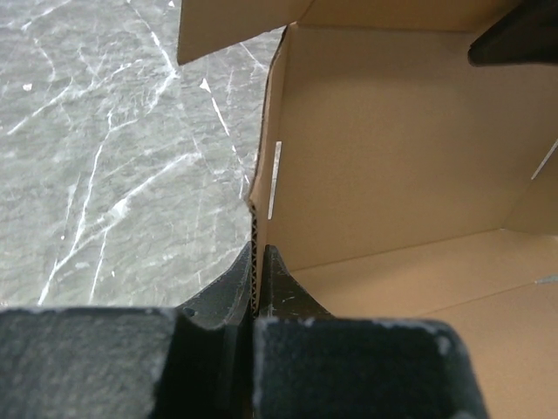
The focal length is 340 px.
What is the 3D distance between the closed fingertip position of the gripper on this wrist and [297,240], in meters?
0.105

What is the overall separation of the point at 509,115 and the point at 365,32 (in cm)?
14.5

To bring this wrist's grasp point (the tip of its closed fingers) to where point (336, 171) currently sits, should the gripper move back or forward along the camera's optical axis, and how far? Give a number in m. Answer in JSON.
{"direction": "forward", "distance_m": 0.071}

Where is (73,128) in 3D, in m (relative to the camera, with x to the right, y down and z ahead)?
(-0.193, -0.078, 0.319)

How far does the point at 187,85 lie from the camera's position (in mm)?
389

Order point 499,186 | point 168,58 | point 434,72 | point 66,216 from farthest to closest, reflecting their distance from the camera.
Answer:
point 168,58, point 499,186, point 66,216, point 434,72

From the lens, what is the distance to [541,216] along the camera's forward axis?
333 millimetres

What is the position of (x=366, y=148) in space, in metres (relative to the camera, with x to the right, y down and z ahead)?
(0.056, -0.040, 0.216)

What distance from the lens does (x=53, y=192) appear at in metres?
0.276

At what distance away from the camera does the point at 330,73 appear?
0.173 meters

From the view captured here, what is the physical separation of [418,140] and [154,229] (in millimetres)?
208

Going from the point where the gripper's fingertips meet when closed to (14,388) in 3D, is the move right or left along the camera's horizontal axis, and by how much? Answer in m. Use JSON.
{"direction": "left", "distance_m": 0.017}

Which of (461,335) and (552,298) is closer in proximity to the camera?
(461,335)

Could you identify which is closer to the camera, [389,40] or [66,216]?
[389,40]

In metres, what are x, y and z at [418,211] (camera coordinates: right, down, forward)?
(0.116, 0.000, 0.281)

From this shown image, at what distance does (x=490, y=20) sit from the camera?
0.179 metres

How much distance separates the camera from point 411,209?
27.6 centimetres

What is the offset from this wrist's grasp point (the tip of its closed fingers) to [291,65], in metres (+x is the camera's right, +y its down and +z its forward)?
(0.012, -0.087, 0.013)

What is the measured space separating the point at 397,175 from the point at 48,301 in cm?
25.5

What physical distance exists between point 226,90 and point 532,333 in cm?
38.4

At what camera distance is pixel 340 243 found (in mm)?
273

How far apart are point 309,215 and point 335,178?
3.2cm

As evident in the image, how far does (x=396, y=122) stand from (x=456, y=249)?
17.2cm

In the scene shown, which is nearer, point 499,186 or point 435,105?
point 435,105

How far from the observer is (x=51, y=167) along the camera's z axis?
0.290 m

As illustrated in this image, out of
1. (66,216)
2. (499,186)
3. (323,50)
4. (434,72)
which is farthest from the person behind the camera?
(499,186)

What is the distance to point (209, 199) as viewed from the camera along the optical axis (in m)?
0.302
